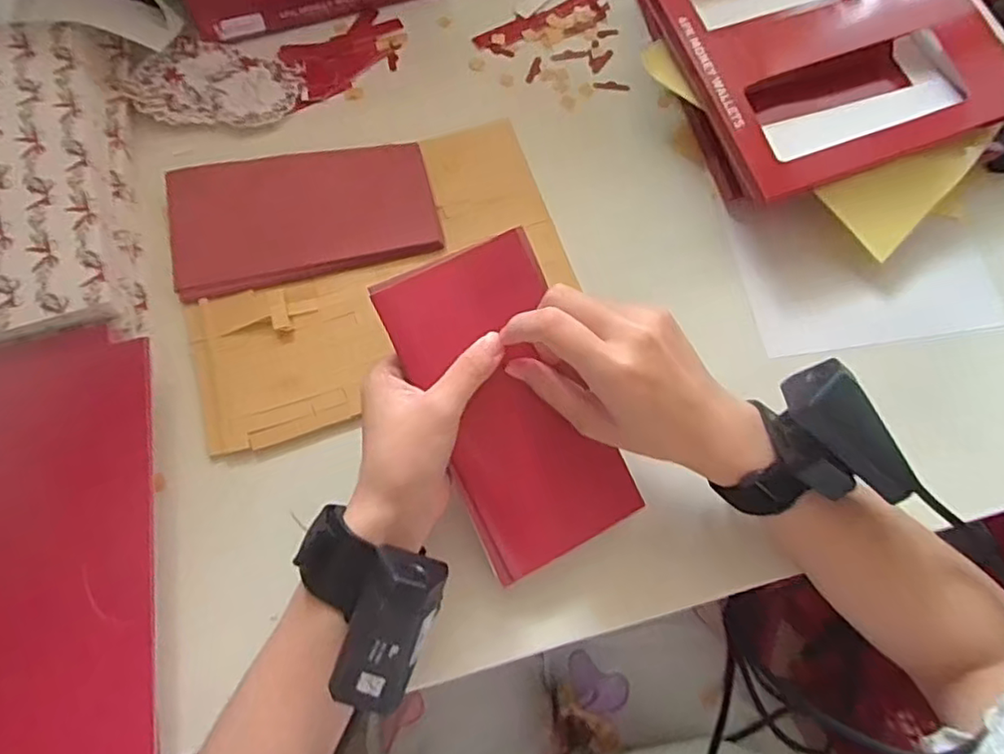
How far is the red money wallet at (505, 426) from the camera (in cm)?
33.8
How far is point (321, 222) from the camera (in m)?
0.424
